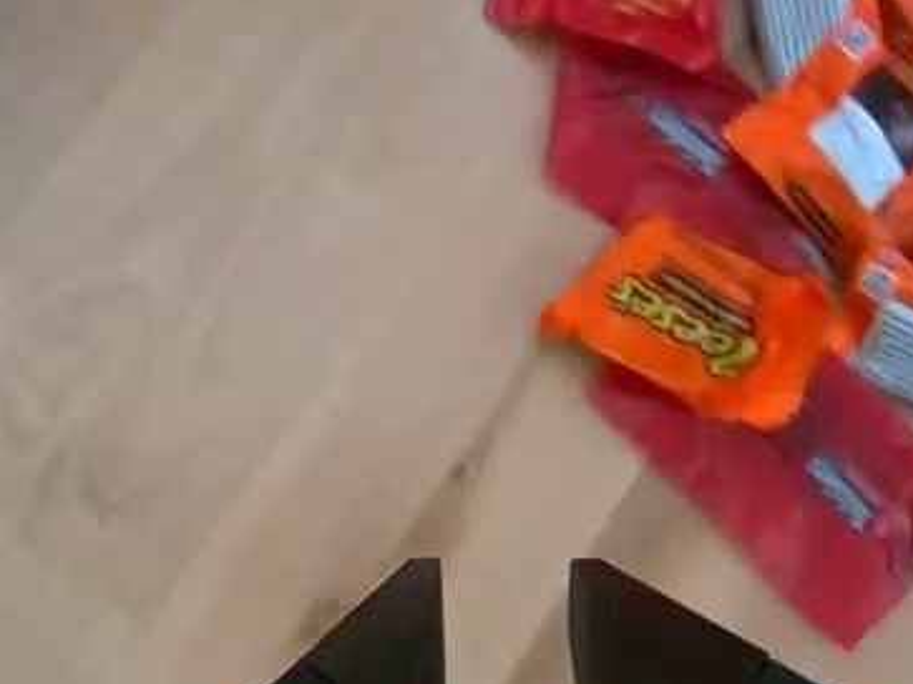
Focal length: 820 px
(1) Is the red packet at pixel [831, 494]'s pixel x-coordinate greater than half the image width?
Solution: Yes
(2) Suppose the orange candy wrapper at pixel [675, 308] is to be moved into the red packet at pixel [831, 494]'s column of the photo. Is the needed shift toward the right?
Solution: Yes
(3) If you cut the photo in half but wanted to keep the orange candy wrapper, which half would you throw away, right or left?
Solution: Left
